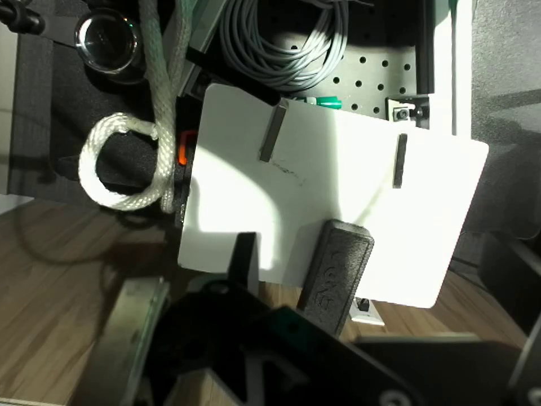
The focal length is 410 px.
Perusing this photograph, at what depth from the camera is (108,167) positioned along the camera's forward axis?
48.6 cm

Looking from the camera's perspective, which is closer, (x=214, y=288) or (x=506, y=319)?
(x=214, y=288)

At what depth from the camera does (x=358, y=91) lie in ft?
1.507

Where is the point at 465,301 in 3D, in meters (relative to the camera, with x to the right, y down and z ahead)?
(0.604, 0.306, 1.242)

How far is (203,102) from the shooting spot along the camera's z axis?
41.1cm

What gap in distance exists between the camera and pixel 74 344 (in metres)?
0.743

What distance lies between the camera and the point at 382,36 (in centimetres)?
44.6

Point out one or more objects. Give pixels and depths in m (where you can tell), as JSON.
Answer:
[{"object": "white plate", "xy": [444, 186], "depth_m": 0.439}, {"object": "green marker", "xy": [328, 101], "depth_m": 0.446}, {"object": "black eraser", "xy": [339, 270], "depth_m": 0.436}, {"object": "white rope", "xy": [164, 124]}]

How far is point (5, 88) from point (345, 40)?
1.286 m

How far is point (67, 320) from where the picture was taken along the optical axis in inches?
31.90

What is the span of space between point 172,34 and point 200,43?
0.091ft

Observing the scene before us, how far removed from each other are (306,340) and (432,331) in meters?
1.071

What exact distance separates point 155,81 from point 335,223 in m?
0.230

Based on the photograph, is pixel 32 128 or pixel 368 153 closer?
pixel 368 153

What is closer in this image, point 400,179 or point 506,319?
point 400,179

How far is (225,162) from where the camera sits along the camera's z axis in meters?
0.430

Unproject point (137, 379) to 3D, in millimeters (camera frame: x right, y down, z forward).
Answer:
(-26, 35, 83)

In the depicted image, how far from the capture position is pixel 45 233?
1.183 meters
